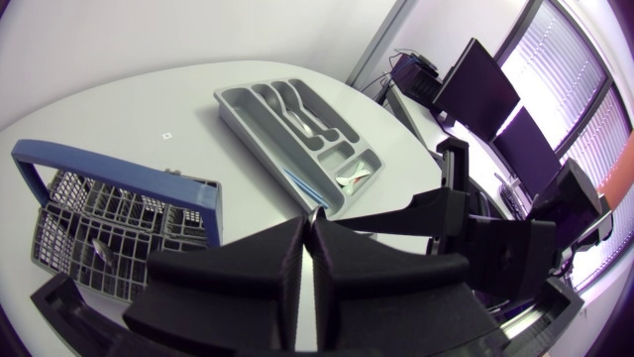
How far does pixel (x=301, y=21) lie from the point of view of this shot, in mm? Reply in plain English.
About 740 mm from the camera.

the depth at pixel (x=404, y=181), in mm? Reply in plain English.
Roughly 609 mm from the viewpoint.

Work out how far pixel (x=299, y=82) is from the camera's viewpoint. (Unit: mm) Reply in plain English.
About 622 mm.

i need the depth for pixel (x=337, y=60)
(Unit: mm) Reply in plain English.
Close to 1125 mm.

